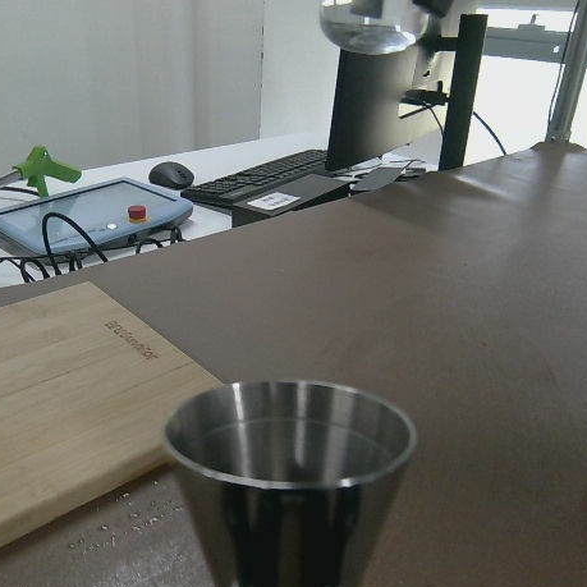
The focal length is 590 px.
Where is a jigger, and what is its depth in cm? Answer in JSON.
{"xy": [288, 467], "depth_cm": 13.2}
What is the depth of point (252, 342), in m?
0.507
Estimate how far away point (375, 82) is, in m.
0.859
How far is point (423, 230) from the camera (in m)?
0.740
